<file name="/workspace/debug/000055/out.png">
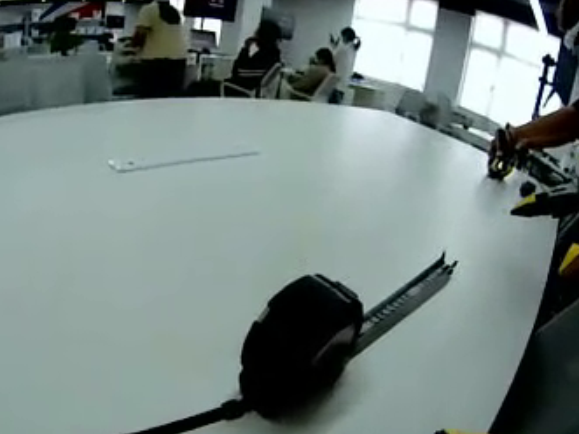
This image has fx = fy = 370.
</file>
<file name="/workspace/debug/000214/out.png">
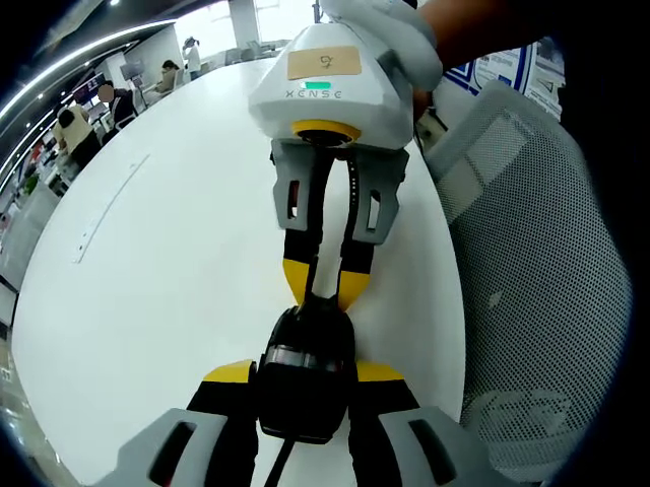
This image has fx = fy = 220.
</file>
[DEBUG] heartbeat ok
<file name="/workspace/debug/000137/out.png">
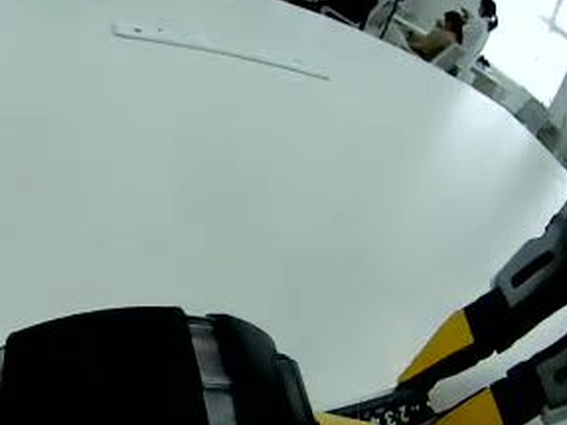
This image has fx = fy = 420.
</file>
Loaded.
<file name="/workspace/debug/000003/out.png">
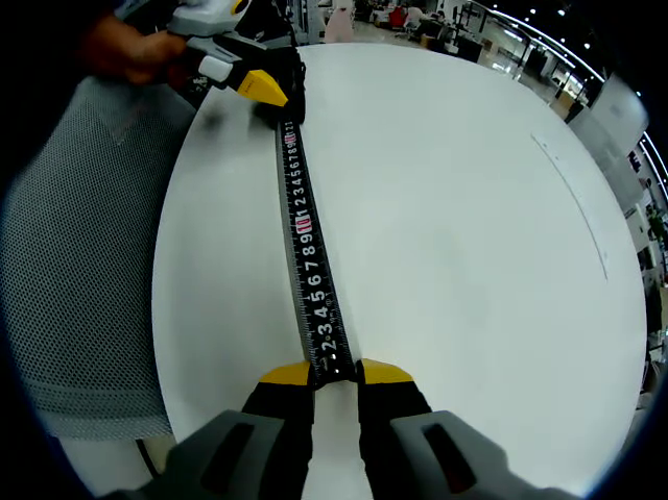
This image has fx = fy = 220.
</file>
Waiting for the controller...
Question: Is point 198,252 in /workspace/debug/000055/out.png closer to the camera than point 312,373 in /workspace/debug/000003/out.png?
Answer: No

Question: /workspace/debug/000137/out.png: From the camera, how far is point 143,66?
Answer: Roughly 35.3cm

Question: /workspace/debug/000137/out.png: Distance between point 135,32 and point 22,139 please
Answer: Roughly 25.2cm

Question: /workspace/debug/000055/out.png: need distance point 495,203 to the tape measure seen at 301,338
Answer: Roughly 75.7cm

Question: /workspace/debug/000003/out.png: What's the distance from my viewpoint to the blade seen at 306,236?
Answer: Roughly 14.1cm

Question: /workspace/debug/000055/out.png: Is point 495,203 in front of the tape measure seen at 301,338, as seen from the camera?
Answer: No

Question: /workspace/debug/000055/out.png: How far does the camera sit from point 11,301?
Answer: Roughly 25.1cm

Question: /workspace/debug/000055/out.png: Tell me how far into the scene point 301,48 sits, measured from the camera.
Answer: Roughly 677.5cm

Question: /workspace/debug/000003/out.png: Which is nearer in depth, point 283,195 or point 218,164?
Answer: Point 283,195

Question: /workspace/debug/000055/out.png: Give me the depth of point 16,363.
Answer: Roughly 20.1cm

